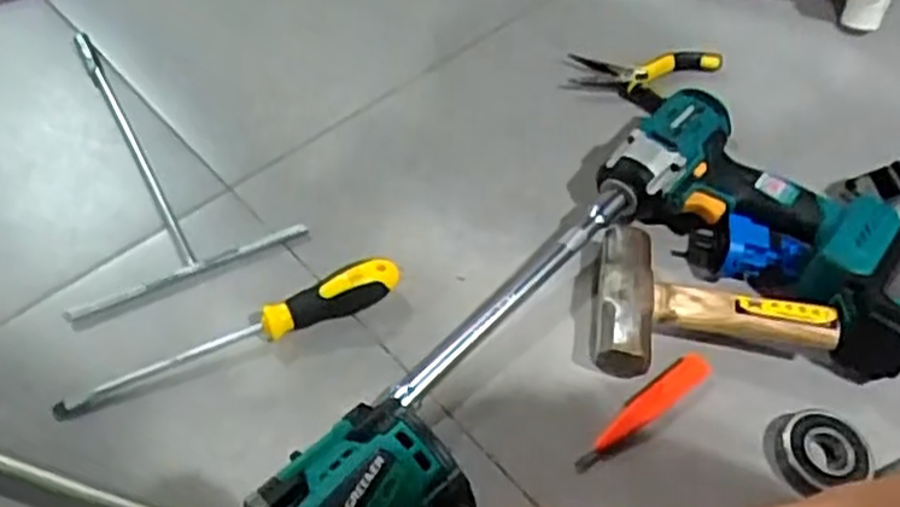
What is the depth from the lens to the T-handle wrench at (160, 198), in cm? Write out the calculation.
Edge pixels: (81, 32), (81, 321)
True span across the view ≈ 24.2 cm
Apparent span = 321 - 32 = 289 px
Focal length ≈ 820 px
Depth = focal length * true span / apparent span = 820 * 24.2 / 289 = 68.7 cm
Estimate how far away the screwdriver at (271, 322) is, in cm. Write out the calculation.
Edge pixels: (59, 420), (393, 261)
True span across the view ≈ 26.0 cm
Apparent span = sqrt((393 - 59)^2 + (420 - 261)^2) = 370 px
Depth = focal length * true span / apparent span = 820 * 26.0 / 370 = 57.6 cm
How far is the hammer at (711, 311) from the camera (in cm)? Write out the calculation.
Edge pixels: (591, 312), (838, 314)
True span across the view ≈ 18.3 cm
Apparent span = sqrt((838 - 591)^2 + (314 - 312)^2) = 247 px
Depth = focal length * true span / apparent span = 820 * 18.3 / 247 = 60.8 cm
